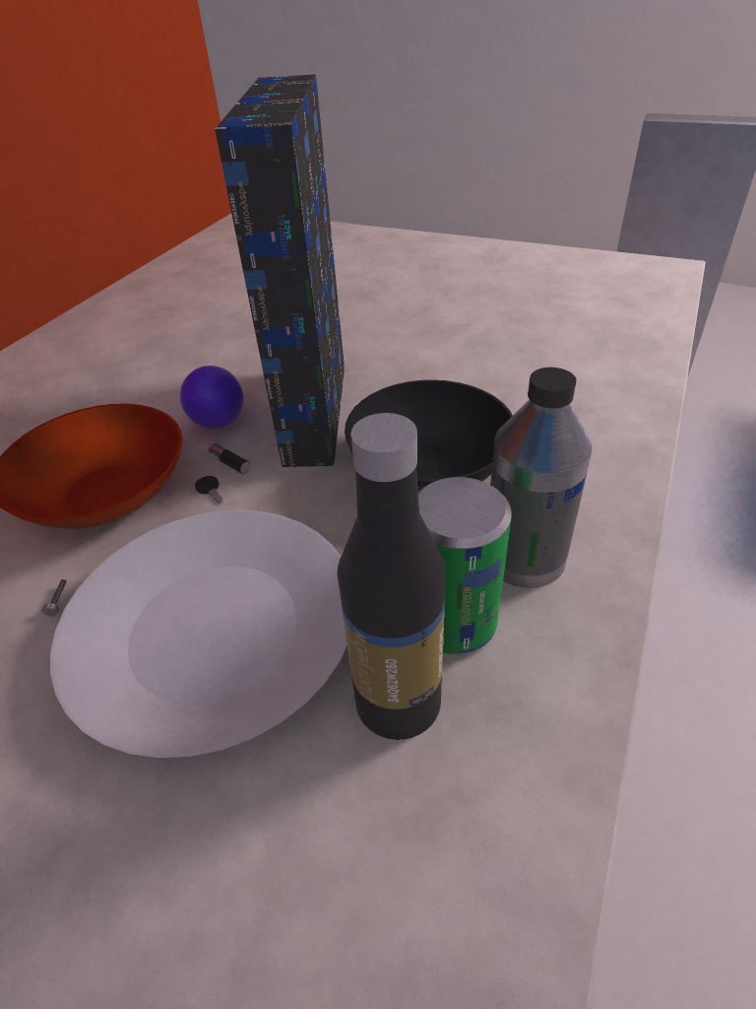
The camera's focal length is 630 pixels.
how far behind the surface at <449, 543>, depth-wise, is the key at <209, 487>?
9.0 inches

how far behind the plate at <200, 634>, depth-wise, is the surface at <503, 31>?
83.8 inches

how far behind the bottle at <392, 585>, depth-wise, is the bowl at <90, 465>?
12.9 inches

